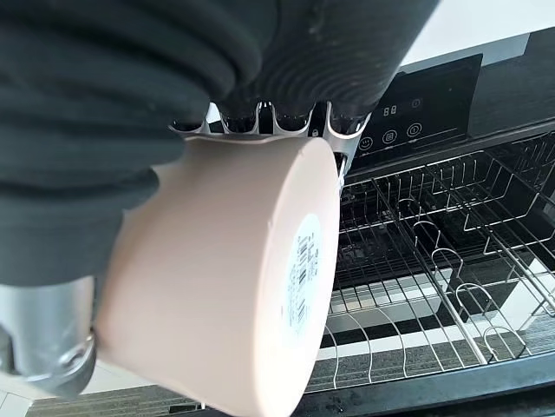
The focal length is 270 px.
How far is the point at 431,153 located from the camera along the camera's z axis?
1.108 feet

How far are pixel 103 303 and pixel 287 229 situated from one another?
0.05 m

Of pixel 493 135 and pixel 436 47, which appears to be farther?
pixel 493 135

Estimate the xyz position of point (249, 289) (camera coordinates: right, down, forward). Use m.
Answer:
(-0.003, 0.015, 0.064)

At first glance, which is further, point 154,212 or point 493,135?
point 493,135

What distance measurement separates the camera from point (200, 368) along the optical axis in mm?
68

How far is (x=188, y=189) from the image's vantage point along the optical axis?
0.244 feet

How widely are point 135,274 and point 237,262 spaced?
0.03 meters

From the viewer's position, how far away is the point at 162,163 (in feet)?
0.21

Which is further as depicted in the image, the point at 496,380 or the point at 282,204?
the point at 496,380

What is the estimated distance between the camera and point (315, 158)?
8.6 centimetres

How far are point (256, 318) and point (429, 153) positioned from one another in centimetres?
35.9

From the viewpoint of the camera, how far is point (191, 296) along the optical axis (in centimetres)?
6.9

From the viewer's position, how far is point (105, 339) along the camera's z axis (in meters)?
0.07

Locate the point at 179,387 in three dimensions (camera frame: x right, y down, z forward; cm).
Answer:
(-2.2, 4.2, 7.2)

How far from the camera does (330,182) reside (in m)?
0.10

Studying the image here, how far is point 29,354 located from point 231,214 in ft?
0.18
